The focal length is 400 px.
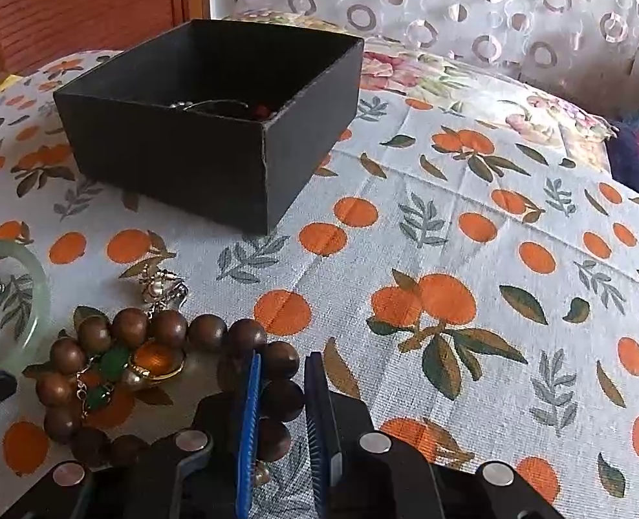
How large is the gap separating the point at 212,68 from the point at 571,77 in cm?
204.1

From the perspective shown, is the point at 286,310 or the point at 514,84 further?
the point at 514,84

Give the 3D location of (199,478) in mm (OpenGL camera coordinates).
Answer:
(-24, -45, -70)

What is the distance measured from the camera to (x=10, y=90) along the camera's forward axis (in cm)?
30.7

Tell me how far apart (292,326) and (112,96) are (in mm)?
172

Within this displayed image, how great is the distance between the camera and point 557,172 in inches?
9.30

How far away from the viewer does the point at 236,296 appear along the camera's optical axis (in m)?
0.154

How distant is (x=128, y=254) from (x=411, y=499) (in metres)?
0.152

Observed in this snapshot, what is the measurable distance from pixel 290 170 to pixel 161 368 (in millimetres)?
98

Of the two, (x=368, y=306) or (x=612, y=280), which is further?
(x=612, y=280)

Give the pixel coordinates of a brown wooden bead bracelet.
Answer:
(156,329)

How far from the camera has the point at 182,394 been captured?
4.91 inches

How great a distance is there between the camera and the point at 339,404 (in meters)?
0.096

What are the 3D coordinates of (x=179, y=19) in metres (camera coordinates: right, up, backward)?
(-0.469, 0.850, -1.150)

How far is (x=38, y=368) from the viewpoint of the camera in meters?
0.122

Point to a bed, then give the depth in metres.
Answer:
(479, 90), 1.006 metres

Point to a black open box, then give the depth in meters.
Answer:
(220, 122), 0.137 meters

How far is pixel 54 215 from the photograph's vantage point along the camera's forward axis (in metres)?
0.179

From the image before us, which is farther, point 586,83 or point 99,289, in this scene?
point 586,83

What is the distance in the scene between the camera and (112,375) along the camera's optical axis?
123 millimetres
